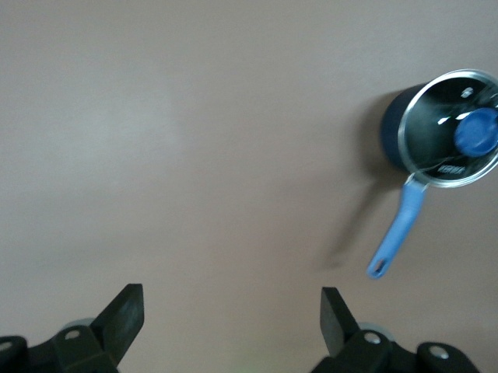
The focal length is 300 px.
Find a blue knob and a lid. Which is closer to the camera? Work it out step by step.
Blue knob: pixel (476, 134), depth ≈ 39.9 cm
Lid: pixel (448, 128), depth ≈ 44.8 cm
Depths: 39.9 < 44.8
Closer: blue knob
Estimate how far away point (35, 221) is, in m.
0.559
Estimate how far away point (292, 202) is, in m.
0.557
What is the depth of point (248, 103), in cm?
51.8
